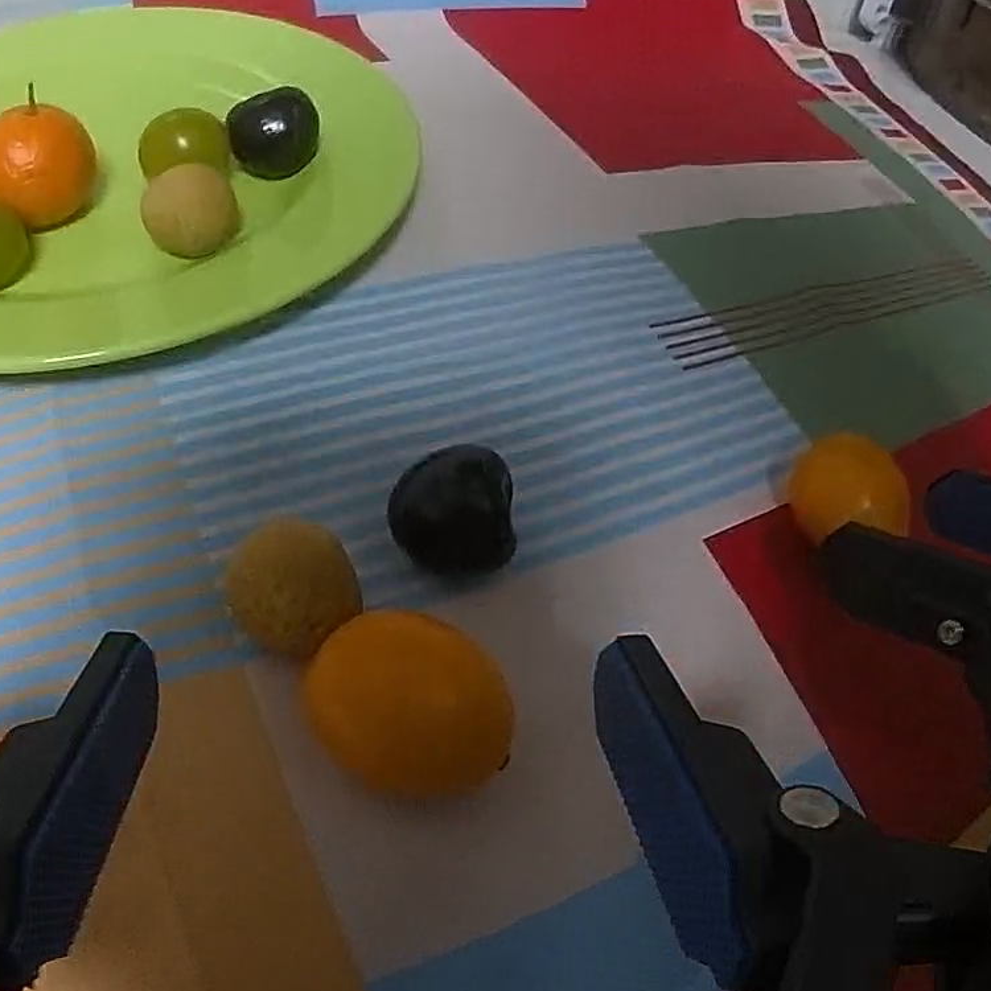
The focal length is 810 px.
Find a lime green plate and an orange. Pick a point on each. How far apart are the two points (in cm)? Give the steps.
Lime green plate: at (102, 296), depth ≈ 20.5 cm
Orange: at (410, 707), depth ≈ 12.7 cm
Offset in the image plane ≈ 11.3 cm
Depth offset = 20.5 - 12.7 = 7.8 cm
Distance = √(offset in the image plane² + depth offset²) = √(11.3² + 7.8²) = 13.7 cm
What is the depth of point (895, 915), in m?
0.05
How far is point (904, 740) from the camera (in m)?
0.15
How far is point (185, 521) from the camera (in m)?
0.18
